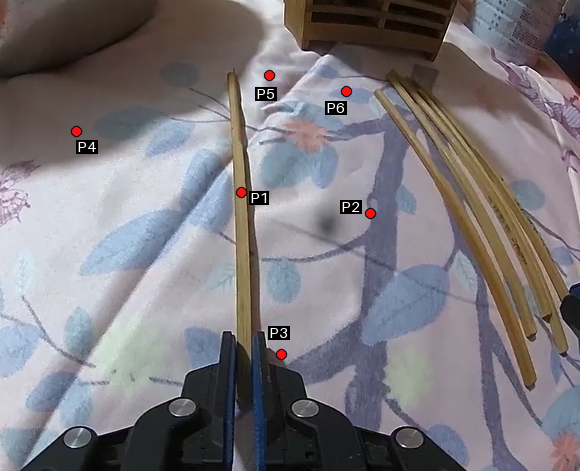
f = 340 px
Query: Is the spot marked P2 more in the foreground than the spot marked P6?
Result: Yep
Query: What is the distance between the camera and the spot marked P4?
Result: 6.8 inches
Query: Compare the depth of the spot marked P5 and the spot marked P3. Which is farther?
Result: The spot marked P5
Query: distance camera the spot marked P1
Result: 6.4 inches
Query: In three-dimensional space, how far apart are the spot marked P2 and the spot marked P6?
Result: 4.2 inches
